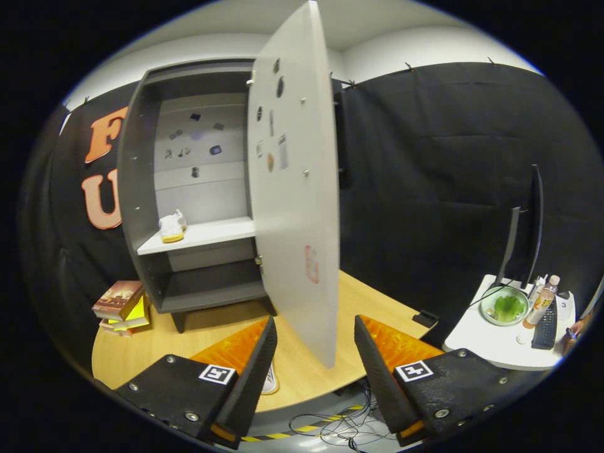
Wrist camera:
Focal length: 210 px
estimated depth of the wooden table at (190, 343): 42.9 cm
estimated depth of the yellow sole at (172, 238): 44.2 cm
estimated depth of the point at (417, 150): 85.8 cm
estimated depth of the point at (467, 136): 60.5 cm
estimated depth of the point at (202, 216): 70.7 cm
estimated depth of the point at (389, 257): 113.7 cm
